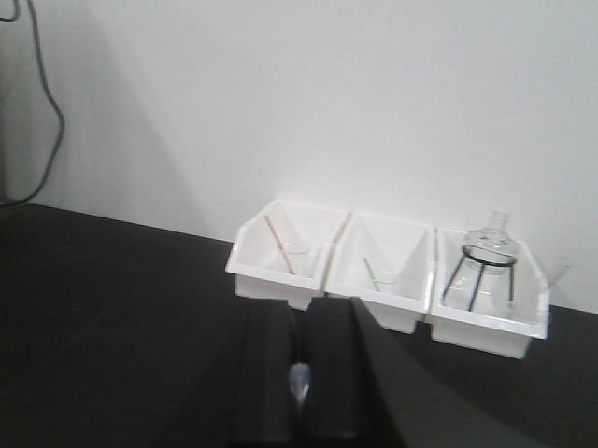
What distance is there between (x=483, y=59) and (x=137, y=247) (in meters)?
0.694

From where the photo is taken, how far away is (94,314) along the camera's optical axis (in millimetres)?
657

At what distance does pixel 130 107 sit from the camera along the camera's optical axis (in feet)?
3.026

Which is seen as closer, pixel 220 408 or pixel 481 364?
pixel 220 408

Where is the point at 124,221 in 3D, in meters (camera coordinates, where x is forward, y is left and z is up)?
(1.000, 0.376, -0.026)

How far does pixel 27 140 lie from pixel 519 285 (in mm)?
1002

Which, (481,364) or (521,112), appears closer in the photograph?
(481,364)

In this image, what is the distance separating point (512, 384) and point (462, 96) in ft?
1.460

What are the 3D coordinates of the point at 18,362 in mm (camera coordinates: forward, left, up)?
(542, 328, -179)

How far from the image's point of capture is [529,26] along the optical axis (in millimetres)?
714

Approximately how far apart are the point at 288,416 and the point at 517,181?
31.52 inches

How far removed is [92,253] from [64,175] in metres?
0.263

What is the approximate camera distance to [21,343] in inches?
22.75

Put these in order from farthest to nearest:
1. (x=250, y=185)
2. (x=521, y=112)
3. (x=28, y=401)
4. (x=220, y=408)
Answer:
(x=250, y=185) > (x=521, y=112) > (x=28, y=401) > (x=220, y=408)

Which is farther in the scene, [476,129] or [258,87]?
[258,87]

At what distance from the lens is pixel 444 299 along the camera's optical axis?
2.483 feet

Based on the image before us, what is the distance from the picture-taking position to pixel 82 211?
1.021 m

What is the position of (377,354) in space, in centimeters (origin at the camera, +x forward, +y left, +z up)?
(9.1, -1.5, -2.8)

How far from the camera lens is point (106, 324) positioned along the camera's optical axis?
63.6 centimetres

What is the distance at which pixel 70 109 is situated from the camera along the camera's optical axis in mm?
956

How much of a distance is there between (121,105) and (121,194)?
0.189 metres

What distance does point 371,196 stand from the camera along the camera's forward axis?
85.3cm

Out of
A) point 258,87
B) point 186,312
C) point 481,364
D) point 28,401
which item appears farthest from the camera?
point 258,87
